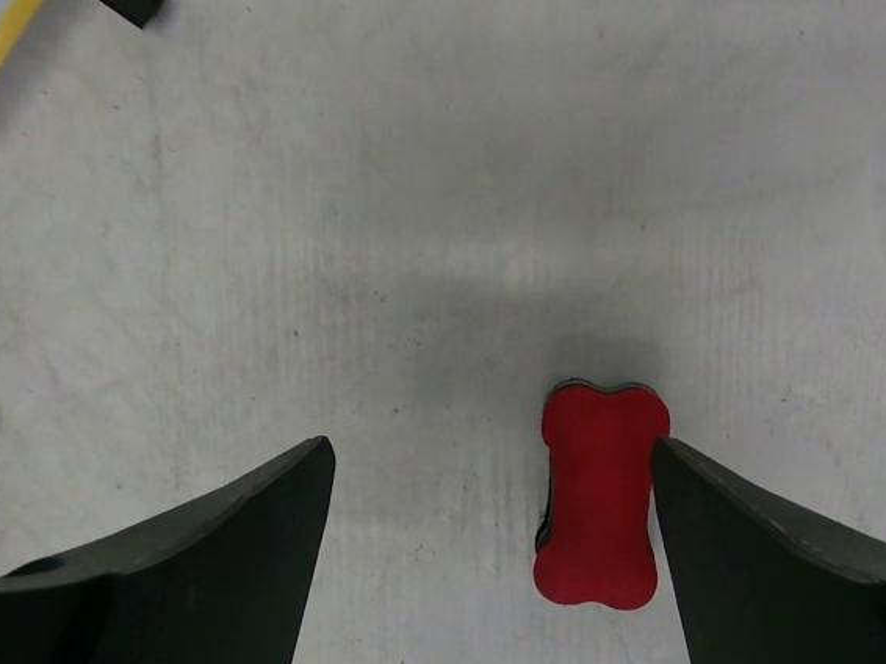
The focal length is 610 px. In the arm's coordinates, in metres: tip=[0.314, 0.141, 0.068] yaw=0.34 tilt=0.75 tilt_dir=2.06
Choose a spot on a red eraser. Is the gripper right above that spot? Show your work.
Red eraser: at (598, 431)
Spot straight below the gripper: (515, 411)
Gap right in the picture ~ 0.027 m
Gap up in the picture ~ -0.001 m
Picture right, in the arm's axes = (cos(yaw), sin(yaw)) = (cos(0.34), sin(0.34)) = (0.943, 0.333)
Picture up, in the arm's axes = (-sin(yaw), cos(yaw)) = (-0.333, 0.943)
Move = gap right * picture right + gap up * picture up = 0.027 * (0.943, 0.333) + (-0.001) * (-0.333, 0.943) = (0.026, 0.008) m
New position = tip + move = (0.314, 0.141) + (0.026, 0.008) = (0.340, 0.149) m
Length of the move = sqrt(0.026**2 + 0.008**2) = 0.027 m
Lined up (within 0.02 m)? 0.027 >= 0.02, so no
